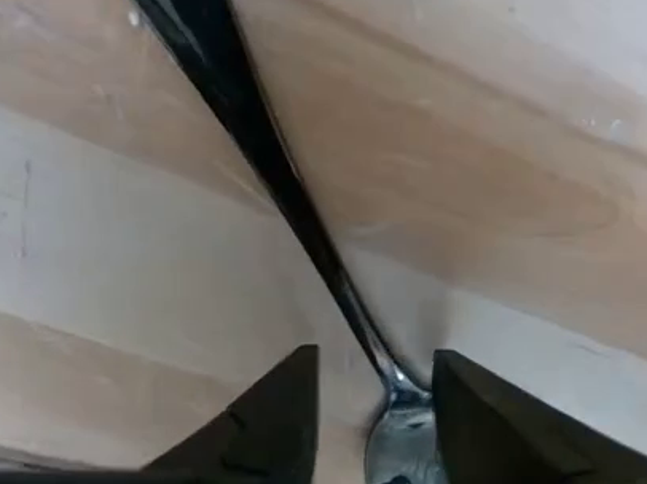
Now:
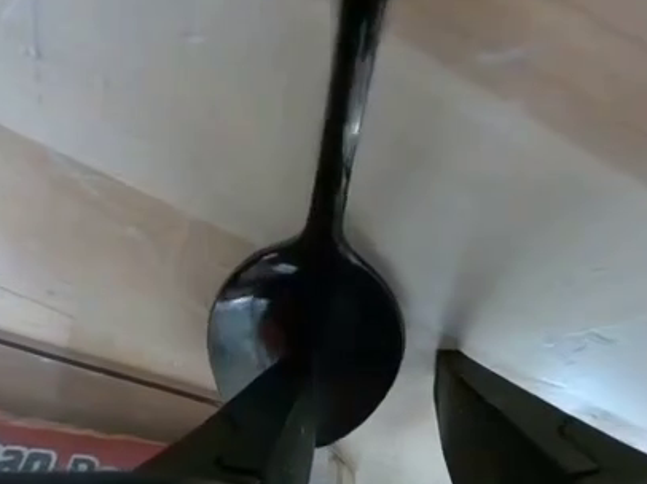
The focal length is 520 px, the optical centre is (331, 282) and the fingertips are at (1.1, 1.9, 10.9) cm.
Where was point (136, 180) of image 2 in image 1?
[108, 339]
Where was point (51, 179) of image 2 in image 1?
[30, 344]
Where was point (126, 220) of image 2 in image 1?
[97, 371]
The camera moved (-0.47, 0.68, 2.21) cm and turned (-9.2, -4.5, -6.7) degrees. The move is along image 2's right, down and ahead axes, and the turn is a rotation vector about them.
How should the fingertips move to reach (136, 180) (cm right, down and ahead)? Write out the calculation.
Same point in image 1: (108, 339)
Lens distortion: small
With the camera's turn undone = (108, 339) rotated by (9.2, 4.5, 6.7) degrees = (155, 232)
Shift in y = 232 - 180 = 52 px
Pixels from centre = 232 - 282 = -50 px
Depth = (focal length · move down - pixels from centre · move ahead) / shift = (520 · 0.68 - (-50) · 2.21) / 52 = (353.6 - (-110.5)) / 52 = 464.1 / 52 = 8.9 cm
Right of the camera = (x - centre x) · depth / focal length = (136 - 331) · 8.9 / 520 = -3.3 cm
Down from the camera = (y - centre y) · depth / focal length = (180 - 282) · 8.9 / 520 = -1.7 cm
Offset = (right, down, depth) - fingertips = (-3.3, -1.7, 8.9) - (1.1, 1.9, 10.9) = (-4.4, -3.6, -2.0) cm
If I closed now, would that point be between the fingertips? no
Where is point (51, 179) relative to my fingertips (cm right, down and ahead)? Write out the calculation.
Same point in image 1: (30, 344)
Lens distortion: small
With the camera's turn undone = (30, 344) rotated by (9.2, 4.5, 6.7) degrees = (82, 228)
Shift in y = 228 - 179 = 49 px
Pixels from centre = 228 - 282 = -54 px
Depth = (focal length · move down - pixels from centre · move ahead) / shift = (520 · 0.68 - (-54) · 2.21) / 49 = (353.6 - (-119.34)) / 49 = 472.94 / 49 = 9.7 cm
Right of the camera = (x - centre x) · depth / focal length = (51 - 331) · 9.7 / 520 = -5.2 cm
Down from the camera = (y - centre y) · depth / focal length = (179 - 282) · 9.7 / 520 = -1.9 cm
Offset = (right, down, depth) - fingertips = (-5.2, -1.9, 9.7) - (1.1, 1.9, 10.9) = (-6.3, -3.8, -1.2) cm
If I closed now, would that point be between the fingertips? no
